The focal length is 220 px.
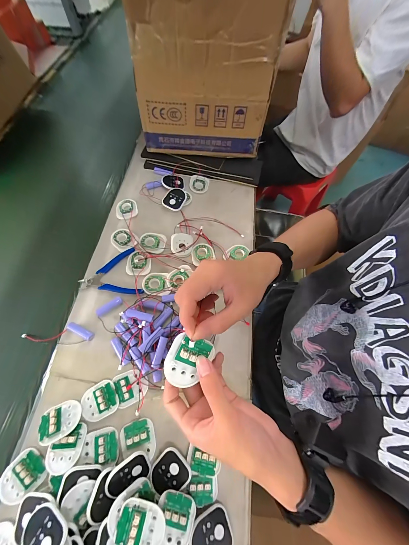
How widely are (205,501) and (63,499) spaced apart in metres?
0.18

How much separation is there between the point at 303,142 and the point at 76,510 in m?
1.10

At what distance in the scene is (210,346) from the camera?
247 mm

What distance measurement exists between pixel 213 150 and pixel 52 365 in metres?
0.57

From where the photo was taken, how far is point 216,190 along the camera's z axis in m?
0.57

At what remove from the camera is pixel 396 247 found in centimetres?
22.3

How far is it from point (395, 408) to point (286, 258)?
186 millimetres

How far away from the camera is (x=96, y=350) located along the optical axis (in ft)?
1.26

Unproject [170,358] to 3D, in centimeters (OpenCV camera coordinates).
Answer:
(-3.7, 9.3, 23.5)

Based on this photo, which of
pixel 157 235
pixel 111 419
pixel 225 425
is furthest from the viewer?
pixel 157 235

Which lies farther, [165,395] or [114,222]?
[114,222]

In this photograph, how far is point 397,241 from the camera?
0.731ft

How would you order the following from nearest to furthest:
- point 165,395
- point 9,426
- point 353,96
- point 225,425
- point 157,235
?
point 225,425
point 165,395
point 157,235
point 9,426
point 353,96

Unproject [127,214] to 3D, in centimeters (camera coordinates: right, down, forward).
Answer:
(-17.8, -13.5, 50.5)

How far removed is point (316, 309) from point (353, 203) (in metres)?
0.18

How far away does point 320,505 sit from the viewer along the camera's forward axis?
20.2 cm

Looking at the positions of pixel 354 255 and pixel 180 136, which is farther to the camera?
pixel 180 136

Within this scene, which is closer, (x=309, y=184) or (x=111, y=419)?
(x=111, y=419)

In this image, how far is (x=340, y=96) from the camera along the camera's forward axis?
60.3cm

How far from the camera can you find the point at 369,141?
54.91 inches

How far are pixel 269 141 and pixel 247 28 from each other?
0.55 meters

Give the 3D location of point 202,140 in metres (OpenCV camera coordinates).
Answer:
(-0.005, -0.315, 0.524)

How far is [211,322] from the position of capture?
0.23 m
